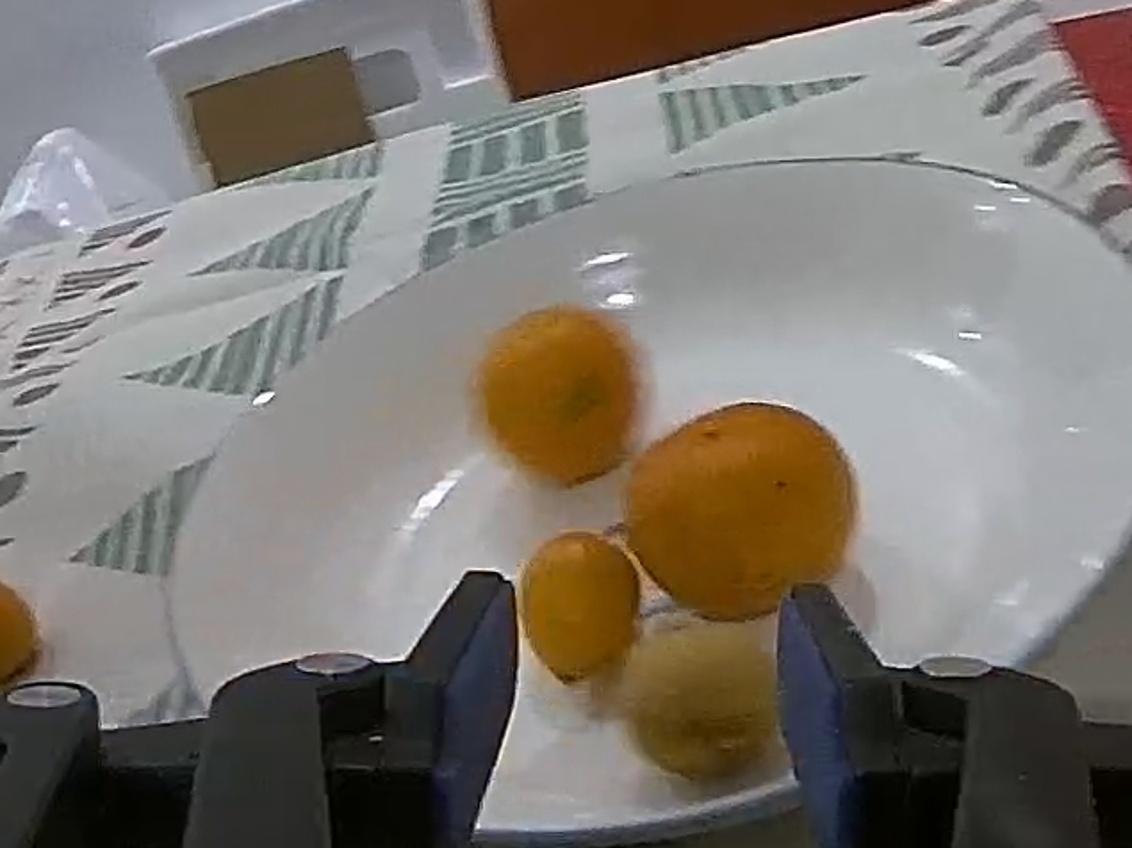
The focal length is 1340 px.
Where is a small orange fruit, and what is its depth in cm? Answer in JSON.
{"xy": [558, 387], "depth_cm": 28.9}
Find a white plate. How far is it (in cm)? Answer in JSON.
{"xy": [983, 355], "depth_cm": 27.7}
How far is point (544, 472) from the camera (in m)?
0.297
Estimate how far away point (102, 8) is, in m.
1.737
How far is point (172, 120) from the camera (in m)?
1.808
